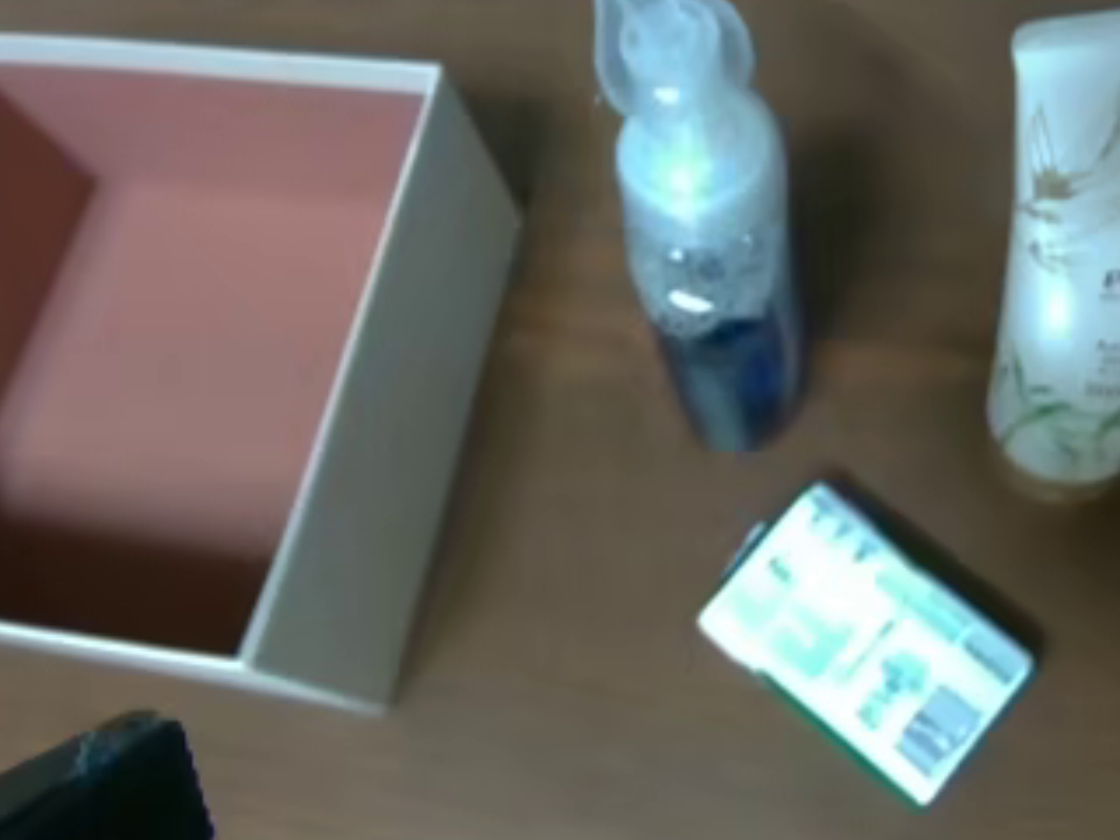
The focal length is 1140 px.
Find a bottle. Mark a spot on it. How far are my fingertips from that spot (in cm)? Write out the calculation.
Where the fingertips would meet: at (722, 821), depth ≈ 9.5 cm
Bottle: at (701, 141), depth ≈ 27.6 cm
Ahead = object depth − fingertip depth = 27.6 − 9.5 = 18.1 cm
Right of the fingertips ≈ -0.5 cm
Down from the fingertips ≈ -9.9 cm
Total distance = √(ahead² + right² + down²) = √(18.1² + (-0.5)² + (-9.9)²) = 20.6 cm
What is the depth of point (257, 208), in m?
0.46
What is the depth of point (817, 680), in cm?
33.8
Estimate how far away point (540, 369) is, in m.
0.42
